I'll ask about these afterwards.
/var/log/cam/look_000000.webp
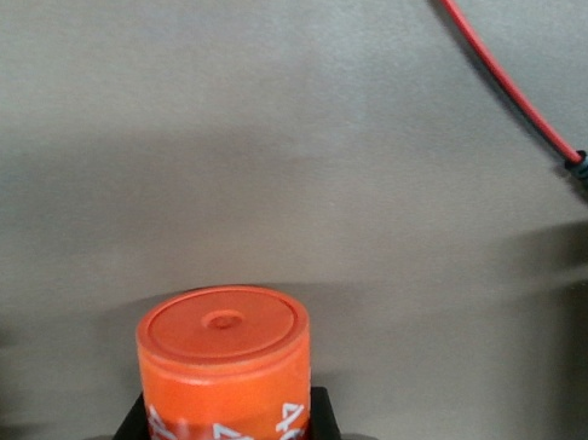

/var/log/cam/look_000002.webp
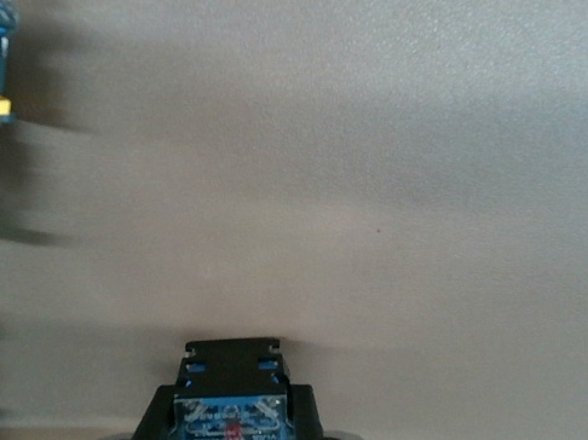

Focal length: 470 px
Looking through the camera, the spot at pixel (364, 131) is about 14.0 cm away.
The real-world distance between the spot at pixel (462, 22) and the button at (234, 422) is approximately 13.1 cm.
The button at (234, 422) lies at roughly 13.4 cm from the camera.
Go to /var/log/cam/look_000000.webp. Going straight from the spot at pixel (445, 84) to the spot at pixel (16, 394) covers 16.5 cm.
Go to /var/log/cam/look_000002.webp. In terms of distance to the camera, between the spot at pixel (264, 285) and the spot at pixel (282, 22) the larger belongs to the spot at pixel (264, 285).
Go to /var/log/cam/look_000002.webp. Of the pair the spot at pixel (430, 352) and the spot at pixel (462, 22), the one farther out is the spot at pixel (430, 352).
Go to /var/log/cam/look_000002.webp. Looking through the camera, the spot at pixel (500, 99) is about 14.3 cm away.
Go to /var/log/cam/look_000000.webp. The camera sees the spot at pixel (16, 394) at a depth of 14.3 cm.
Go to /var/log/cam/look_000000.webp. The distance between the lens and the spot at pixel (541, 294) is 16.6 cm.
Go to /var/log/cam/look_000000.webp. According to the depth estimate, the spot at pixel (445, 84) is 14.1 cm from the camera.
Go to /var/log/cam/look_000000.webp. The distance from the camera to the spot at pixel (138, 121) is 12.9 cm.
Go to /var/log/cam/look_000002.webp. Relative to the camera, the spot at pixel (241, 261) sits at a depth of 14.8 cm.
